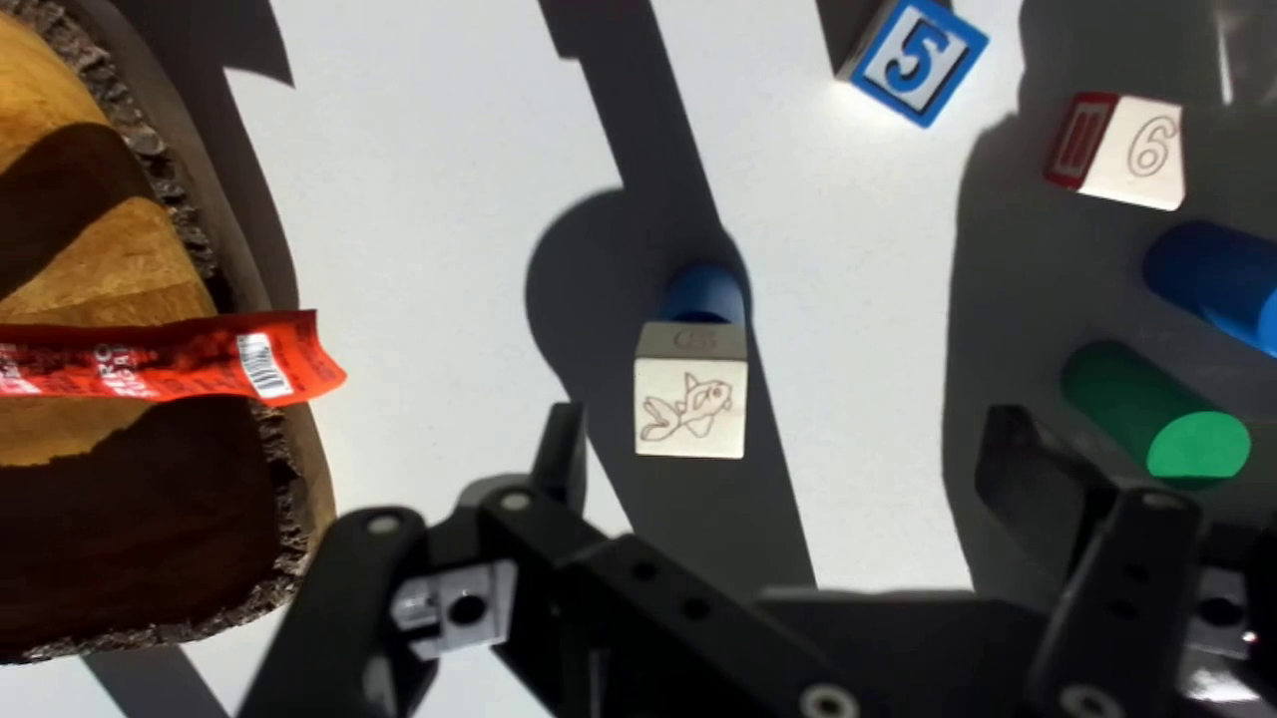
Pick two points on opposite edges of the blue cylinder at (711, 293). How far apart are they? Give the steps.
Actual span ≈ 2.7 cm
Endpoints: (666, 290), (742, 296)
Span in pixels = sqrt((742 - 666)^2 + (296 - 290)^2) = 76 px
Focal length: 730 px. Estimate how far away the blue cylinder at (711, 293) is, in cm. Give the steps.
Distance from the camera = focal length * actual span / span in pixels = 730 * 2.7 / 76 = 25.9 cm
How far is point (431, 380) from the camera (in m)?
0.31
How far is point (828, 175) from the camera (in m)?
0.26
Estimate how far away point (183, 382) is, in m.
0.24
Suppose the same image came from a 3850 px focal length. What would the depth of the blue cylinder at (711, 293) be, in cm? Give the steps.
Distance from the camera = focal length * actual span / span in pixels = 3850 * 2.7 / 76 = 136.8 cm
